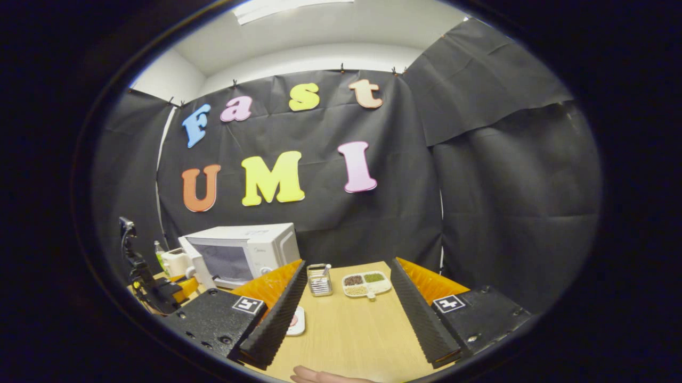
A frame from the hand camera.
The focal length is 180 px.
The spot at pixel (317, 68) and the spot at pixel (311, 296): which one is nearer to the camera?
Options: the spot at pixel (311, 296) | the spot at pixel (317, 68)
the spot at pixel (311, 296)
What's the range from the camera to the spot at pixel (339, 253)?
Options: 18.4 in | 55.1 in | 31.8 in
31.8 in
depth from camera for the spot at pixel (309, 221)
Options: 58.8 in | 32.0 in
32.0 in
need distance the spot at pixel (285, 255) to the spot at pixel (309, 221)
Options: 11.9 in | 23.5 in
11.9 in
